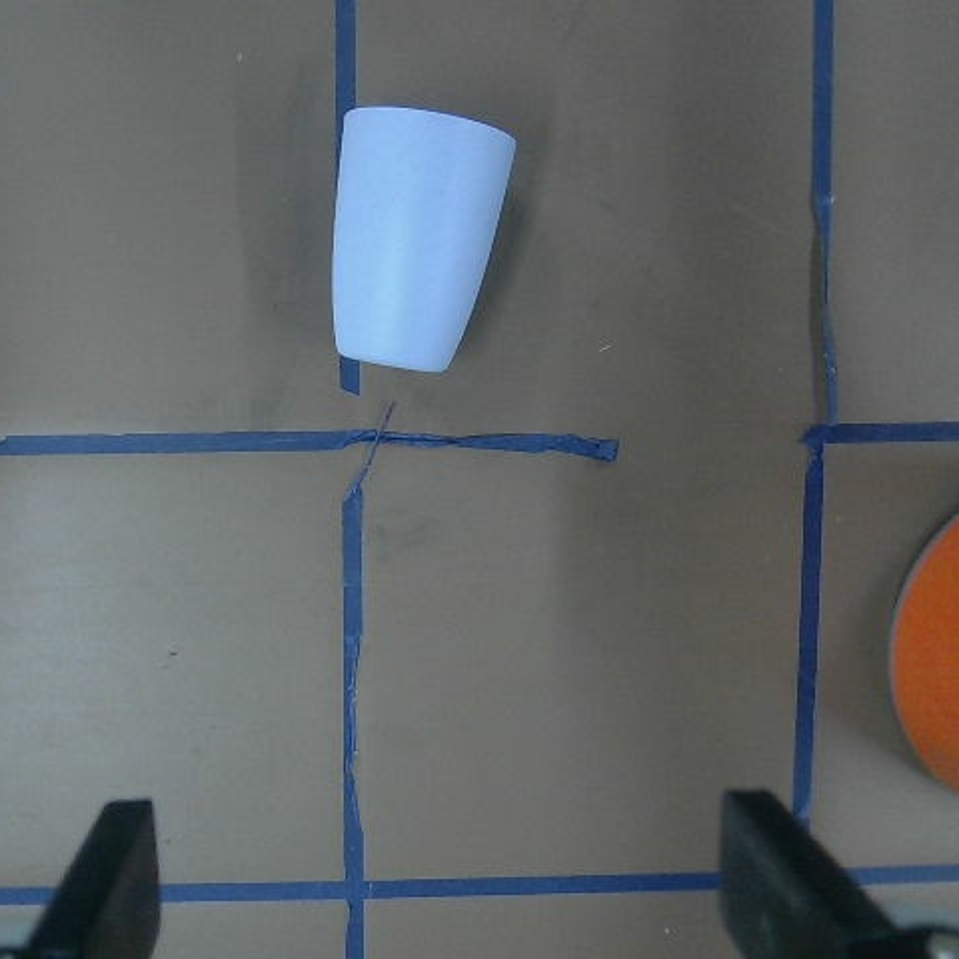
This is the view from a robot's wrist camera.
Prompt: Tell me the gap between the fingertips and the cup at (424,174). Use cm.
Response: roughly 30.1 centimeters

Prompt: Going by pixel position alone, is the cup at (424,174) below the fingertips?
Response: no

